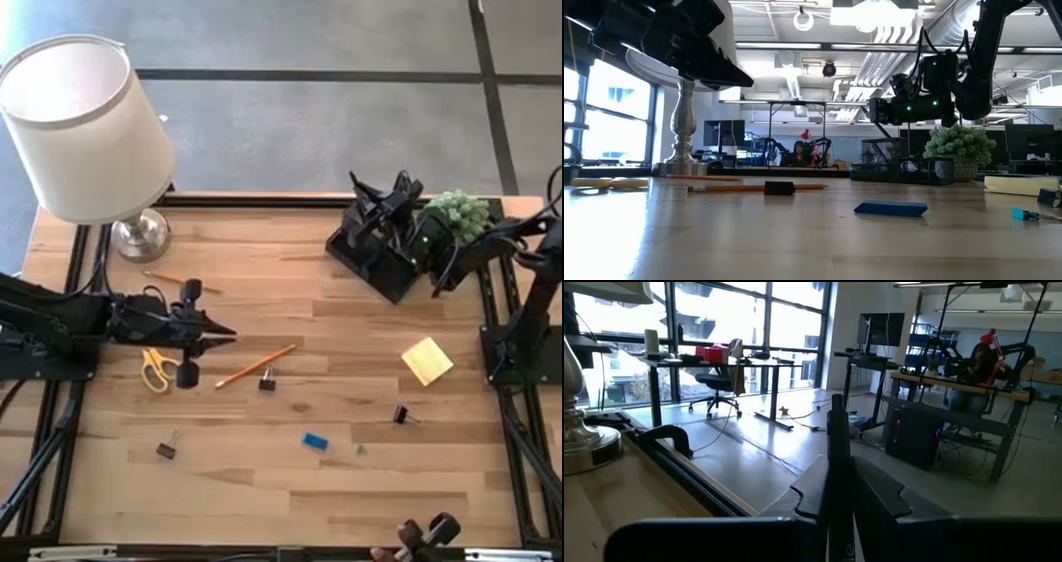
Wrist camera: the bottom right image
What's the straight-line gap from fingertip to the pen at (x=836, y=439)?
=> 13 millimetres
